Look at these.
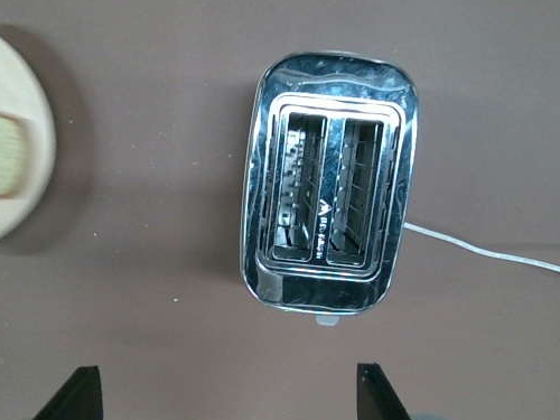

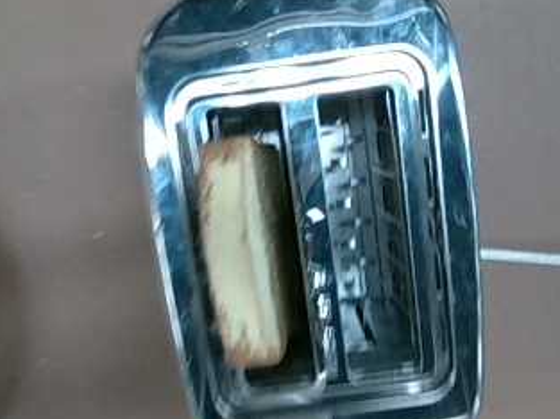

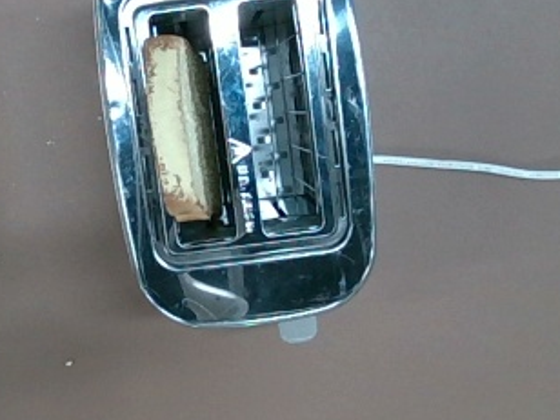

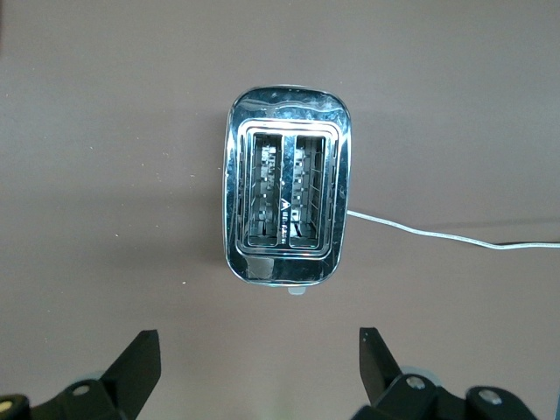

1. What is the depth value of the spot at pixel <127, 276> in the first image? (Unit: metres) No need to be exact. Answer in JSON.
{"value_m": 0.60}
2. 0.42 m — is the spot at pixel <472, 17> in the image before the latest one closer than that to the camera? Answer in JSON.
{"value": false}
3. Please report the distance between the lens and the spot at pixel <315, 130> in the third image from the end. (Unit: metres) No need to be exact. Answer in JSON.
{"value_m": 0.33}
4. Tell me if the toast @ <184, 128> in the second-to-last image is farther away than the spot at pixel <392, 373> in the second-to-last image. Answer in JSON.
{"value": false}
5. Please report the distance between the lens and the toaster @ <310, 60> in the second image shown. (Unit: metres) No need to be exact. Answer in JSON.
{"value_m": 0.32}
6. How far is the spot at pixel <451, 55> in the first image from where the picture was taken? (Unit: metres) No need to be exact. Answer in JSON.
{"value_m": 0.57}
